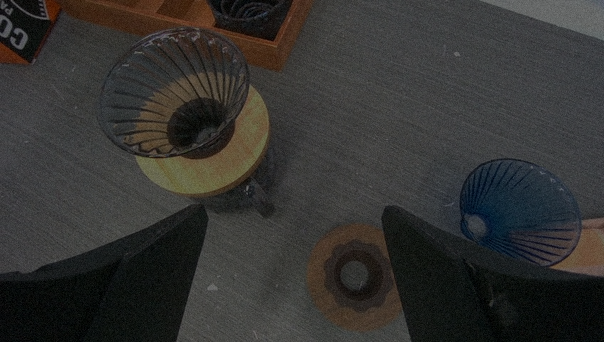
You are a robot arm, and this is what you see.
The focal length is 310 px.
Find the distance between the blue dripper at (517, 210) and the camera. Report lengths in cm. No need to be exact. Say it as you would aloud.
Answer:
Twenty-nine centimetres
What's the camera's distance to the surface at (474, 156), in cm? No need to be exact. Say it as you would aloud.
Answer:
Thirty-six centimetres
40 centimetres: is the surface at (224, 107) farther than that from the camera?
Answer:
No
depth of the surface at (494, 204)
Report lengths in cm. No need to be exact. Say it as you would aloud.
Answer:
Thirty-one centimetres
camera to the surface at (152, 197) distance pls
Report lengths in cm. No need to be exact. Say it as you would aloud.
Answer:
Thirty-six centimetres
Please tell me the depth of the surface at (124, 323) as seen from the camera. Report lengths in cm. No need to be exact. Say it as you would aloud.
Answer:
Eight centimetres
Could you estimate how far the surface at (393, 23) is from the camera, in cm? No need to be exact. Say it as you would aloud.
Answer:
Forty-three centimetres
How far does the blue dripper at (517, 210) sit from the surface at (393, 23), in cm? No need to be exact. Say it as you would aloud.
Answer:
Twenty-nine centimetres
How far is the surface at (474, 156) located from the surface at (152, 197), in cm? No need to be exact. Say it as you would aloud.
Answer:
Thirty-eight centimetres
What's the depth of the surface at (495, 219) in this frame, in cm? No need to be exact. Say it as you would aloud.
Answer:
Thirty-two centimetres
